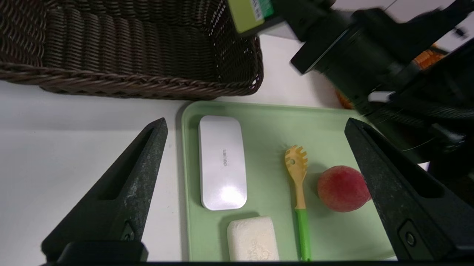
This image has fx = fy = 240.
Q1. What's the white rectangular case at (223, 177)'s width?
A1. 2.4 inches wide.

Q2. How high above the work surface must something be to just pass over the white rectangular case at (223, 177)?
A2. It reaches 1.4 inches.

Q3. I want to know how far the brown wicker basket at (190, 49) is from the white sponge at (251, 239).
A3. They're about 12.1 inches apart.

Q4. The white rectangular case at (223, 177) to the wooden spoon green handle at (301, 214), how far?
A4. 5.5 inches

